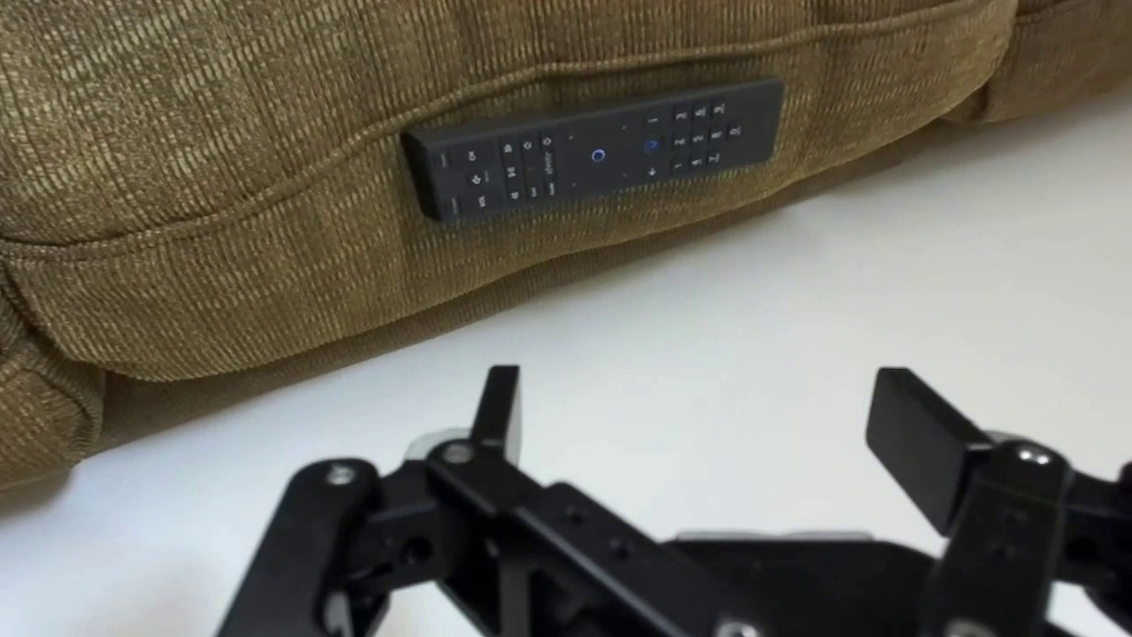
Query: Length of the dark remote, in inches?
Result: 7
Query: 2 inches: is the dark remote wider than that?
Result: Nope
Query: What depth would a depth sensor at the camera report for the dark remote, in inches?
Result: 12
